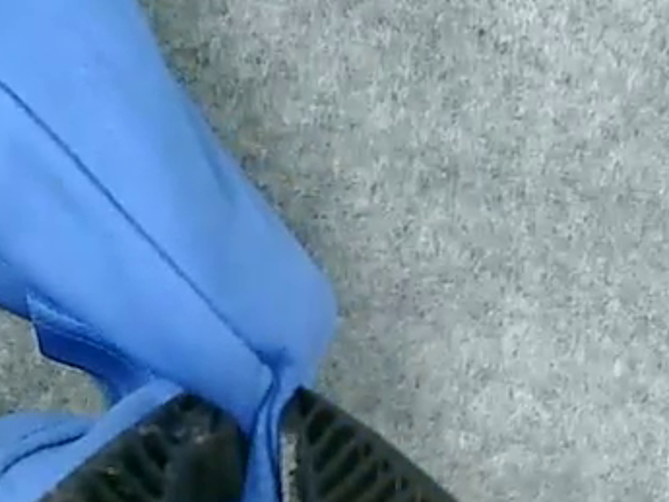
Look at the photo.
In this image, the depth of point (363, 303) is roughly 22.5 cm.
Measured from the camera, point (404, 28) is 22.2 cm away.
From the viewpoint of this photo, point (648, 464) is 24.6 cm away.
